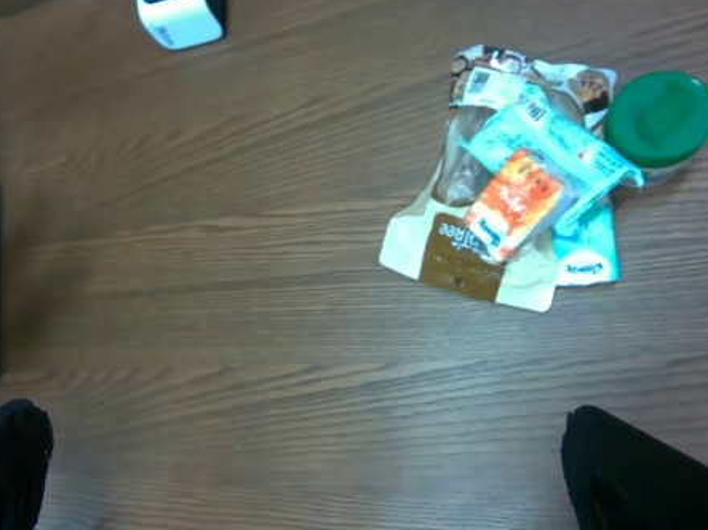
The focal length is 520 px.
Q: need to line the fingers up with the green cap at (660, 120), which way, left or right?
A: For the green cap at (660, 120), it's right.
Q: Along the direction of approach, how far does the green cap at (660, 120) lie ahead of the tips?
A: Close to 11.5 in.
